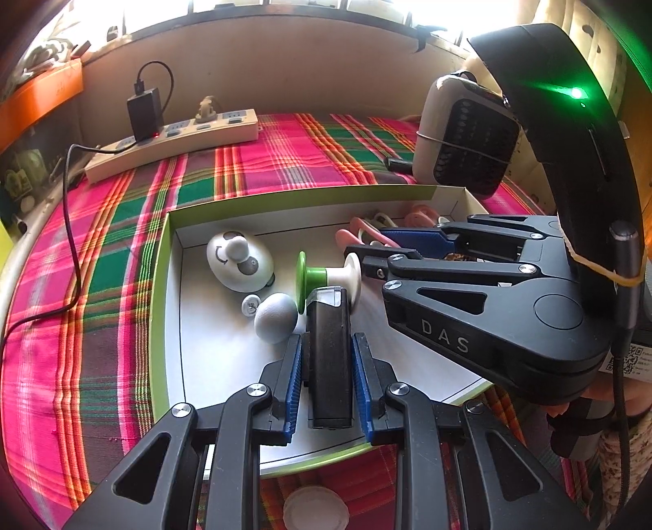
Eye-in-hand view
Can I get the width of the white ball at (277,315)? 0.8 inches.
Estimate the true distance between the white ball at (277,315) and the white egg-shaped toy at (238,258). 1.6 inches.
